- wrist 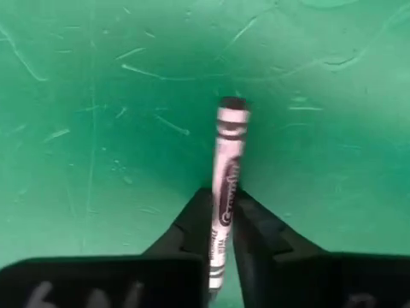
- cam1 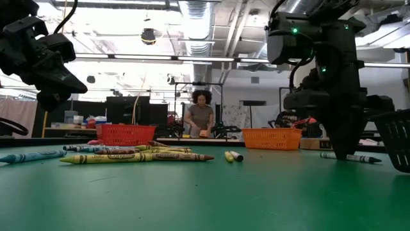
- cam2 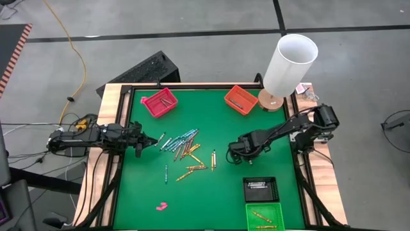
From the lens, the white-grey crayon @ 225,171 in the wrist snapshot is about 8.7 centimeters away.
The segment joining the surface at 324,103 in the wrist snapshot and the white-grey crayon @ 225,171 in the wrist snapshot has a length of 4.1 centimeters.
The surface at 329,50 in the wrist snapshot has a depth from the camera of 9.0 centimeters.
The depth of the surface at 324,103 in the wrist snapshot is 9.5 centimeters.
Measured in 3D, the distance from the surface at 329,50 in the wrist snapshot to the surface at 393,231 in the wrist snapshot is 7.3 centimeters.
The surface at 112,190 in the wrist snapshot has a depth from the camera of 10.3 centimeters.
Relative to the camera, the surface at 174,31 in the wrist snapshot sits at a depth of 8.8 centimeters.
